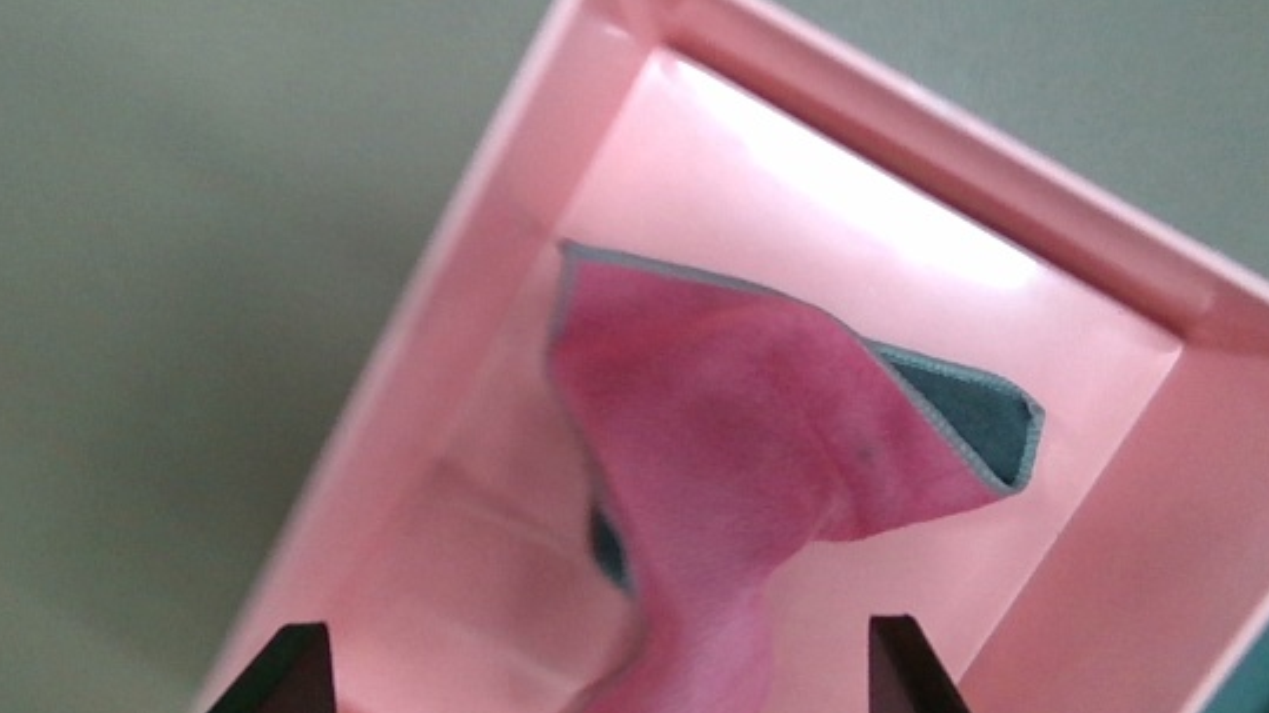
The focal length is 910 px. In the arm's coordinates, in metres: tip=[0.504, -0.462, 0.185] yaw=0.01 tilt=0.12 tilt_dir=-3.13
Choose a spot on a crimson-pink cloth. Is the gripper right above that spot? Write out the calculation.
Crimson-pink cloth: at (745, 427)
Spot straight below the gripper: (682, 420)
Offset right in the image ≈ 0.022 m
Offset up in the image ≈ -0.002 m
Image right, in the arm's axes = (cos(yaw), sin(yaw)) = (cos(0.01), sin(0.01)) = (1.000, 0.010)
Image up, in the arm's axes = (-sin(yaw), cos(yaw)) = (-0.010, 1.000)
Move = offset right · image right + offset up · image up = 0.022 · (1.000, 0.010) + (-0.002) · (-0.010, 1.000) = (0.022, -0.002) m
Target = tip + move = (0.504, -0.462) + (0.022, -0.002) = (0.526, -0.464) m
Length of the move = √(0.022² + (-0.002)²) = 0.022 m
Lined up (within 0.02 m)? 0.022 ≥ 0.02, so no
